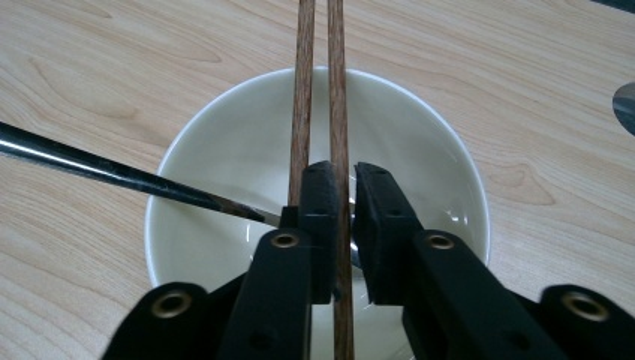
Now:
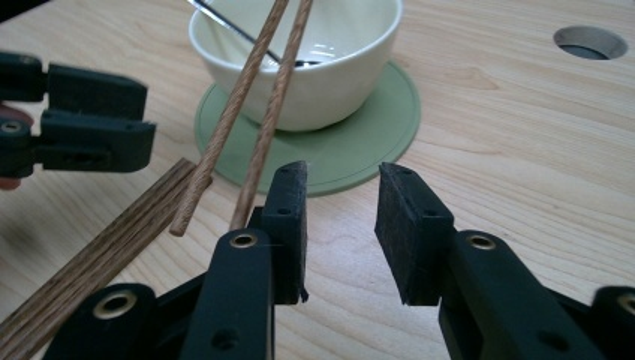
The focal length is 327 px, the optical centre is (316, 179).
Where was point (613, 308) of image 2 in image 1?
on the gripper
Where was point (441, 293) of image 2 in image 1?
on the gripper
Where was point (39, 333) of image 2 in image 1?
out of view
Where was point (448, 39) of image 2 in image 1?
[487, 107]
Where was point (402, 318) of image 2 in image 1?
out of view
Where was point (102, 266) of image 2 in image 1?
out of view
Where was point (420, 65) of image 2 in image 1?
hidden
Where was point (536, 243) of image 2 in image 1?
out of view
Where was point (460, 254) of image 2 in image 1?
on the gripper
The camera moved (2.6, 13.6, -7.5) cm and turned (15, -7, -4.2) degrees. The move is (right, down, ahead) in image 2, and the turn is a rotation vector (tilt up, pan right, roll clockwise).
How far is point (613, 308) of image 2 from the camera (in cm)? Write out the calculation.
Match in image 1: it moves with the camera, so can't triangulate
Estimated depth: about 5.4 cm
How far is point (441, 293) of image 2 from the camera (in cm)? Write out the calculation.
Match in image 1: it moves with the camera, so can't triangulate
Estimated depth: about 7.6 cm
